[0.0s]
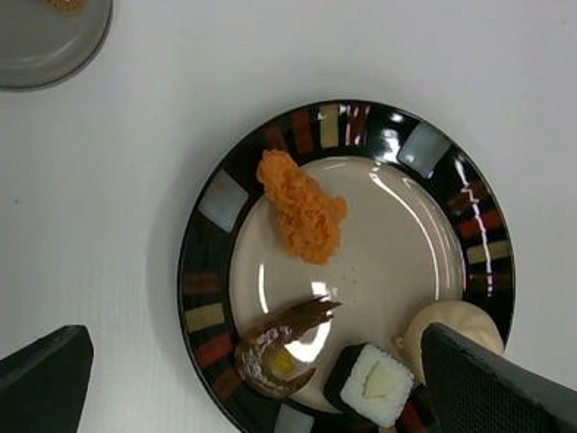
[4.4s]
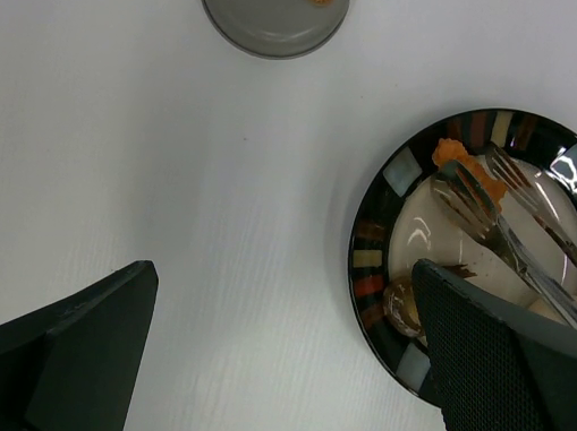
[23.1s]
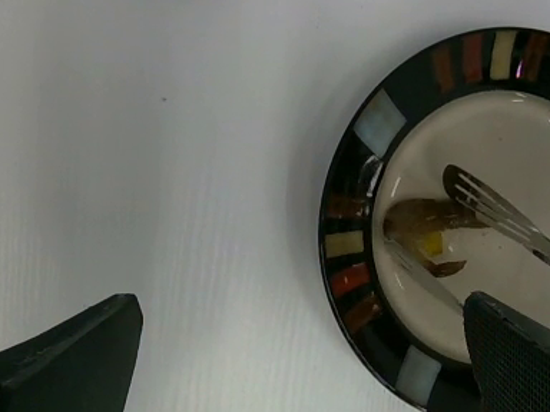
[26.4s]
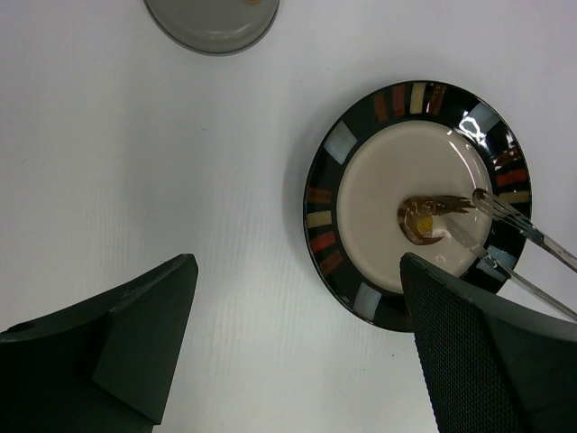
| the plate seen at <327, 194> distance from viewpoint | 29.7 cm |
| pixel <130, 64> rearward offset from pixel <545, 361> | 21.5 cm |
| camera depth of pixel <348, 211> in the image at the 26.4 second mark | 31.1 cm |
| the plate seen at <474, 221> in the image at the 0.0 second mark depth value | 38.3 cm |
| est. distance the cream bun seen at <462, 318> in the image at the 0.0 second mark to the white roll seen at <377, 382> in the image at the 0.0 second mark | 6.5 cm |
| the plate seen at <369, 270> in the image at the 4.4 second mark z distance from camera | 31.2 cm |
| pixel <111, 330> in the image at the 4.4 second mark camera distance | 11.2 cm |
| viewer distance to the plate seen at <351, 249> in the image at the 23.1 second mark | 29.7 cm |
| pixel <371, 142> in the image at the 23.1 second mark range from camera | 29.6 cm |
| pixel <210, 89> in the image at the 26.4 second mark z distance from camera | 29.0 cm |
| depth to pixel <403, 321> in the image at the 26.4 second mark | 31.8 cm |
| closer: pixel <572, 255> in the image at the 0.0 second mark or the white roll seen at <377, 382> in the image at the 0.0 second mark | the white roll seen at <377, 382> in the image at the 0.0 second mark |
